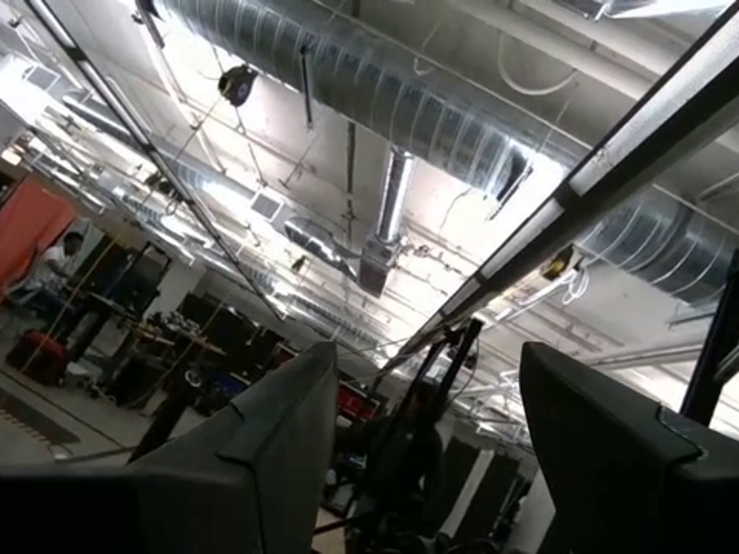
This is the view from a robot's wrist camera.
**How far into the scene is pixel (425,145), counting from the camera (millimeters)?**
2550 millimeters

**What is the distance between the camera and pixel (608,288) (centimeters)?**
345.2 centimeters

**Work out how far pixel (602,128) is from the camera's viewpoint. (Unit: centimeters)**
221.9 centimeters

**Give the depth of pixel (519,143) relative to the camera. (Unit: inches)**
91.3 inches

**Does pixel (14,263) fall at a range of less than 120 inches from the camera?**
nope

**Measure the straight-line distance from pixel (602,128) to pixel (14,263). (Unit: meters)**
5.689 meters

